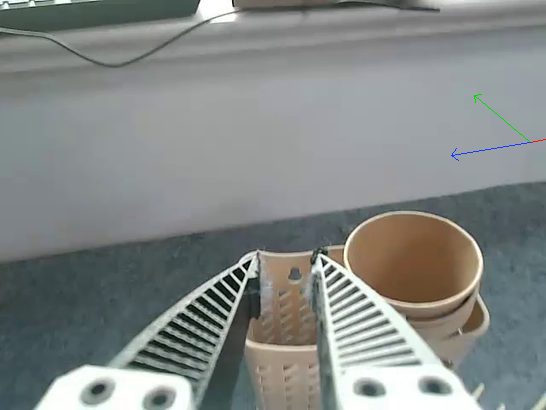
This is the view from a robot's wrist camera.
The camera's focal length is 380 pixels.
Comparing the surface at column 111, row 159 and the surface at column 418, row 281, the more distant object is the surface at column 111, row 159.
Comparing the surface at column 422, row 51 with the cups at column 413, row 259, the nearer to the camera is the cups at column 413, row 259.
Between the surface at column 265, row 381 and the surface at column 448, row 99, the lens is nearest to the surface at column 265, row 381.
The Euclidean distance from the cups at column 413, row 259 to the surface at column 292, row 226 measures 0.268 m.
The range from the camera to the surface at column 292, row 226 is 0.521 m.
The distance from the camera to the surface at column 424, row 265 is 0.260 m.
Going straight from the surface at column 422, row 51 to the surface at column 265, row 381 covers 0.356 m.
